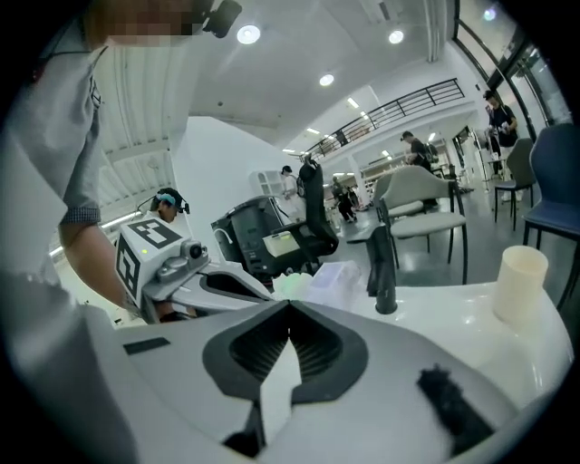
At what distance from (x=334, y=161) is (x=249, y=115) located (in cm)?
429.2

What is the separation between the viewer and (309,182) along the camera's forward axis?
44.27 inches

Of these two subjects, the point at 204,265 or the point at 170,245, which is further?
the point at 204,265

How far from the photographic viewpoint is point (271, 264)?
146.6 cm

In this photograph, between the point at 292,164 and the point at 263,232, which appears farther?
the point at 292,164

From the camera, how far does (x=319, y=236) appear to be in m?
0.992

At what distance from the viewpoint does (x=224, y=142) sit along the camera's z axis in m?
2.413

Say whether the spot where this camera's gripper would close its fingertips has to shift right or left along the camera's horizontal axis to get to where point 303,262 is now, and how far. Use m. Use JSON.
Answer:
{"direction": "right", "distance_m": 0.090}

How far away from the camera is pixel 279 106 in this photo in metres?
4.628

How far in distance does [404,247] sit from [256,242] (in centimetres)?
164.4

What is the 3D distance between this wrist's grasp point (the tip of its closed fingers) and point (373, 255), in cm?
17.1

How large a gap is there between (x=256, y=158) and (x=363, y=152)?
4509mm

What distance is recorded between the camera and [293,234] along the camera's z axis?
0.858 meters

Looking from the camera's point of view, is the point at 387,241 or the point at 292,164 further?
the point at 292,164

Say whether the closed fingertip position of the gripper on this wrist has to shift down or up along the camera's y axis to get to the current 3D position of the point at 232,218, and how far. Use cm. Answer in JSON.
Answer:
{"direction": "up", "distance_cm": 21.9}

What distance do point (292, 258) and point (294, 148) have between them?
8.227 metres

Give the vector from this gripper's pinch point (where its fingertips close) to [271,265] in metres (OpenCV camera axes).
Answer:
(-0.227, 0.320, 1.363)

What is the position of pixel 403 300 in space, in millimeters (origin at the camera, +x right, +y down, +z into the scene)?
(226, 138, 213)

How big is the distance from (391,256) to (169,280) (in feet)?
1.020

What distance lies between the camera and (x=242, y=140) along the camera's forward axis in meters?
2.748

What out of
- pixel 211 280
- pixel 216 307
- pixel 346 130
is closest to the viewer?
pixel 216 307

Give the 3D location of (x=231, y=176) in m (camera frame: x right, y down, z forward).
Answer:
(-1.205, -1.109, 2.442)

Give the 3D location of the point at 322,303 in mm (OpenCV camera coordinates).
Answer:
(59, 143, 252)

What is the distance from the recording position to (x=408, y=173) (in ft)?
2.572

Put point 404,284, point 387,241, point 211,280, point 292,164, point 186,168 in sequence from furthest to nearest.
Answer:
point 292,164 → point 186,168 → point 404,284 → point 387,241 → point 211,280

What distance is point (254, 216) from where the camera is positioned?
1435 millimetres

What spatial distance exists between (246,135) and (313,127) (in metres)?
5.059
